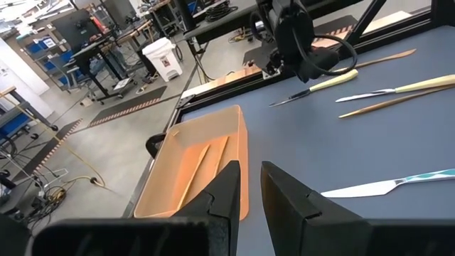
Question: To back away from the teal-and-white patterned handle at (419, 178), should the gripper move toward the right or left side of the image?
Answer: left

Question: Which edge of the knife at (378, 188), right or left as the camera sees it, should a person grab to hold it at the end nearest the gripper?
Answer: left

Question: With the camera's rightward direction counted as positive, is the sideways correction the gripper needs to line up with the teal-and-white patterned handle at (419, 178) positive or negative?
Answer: positive

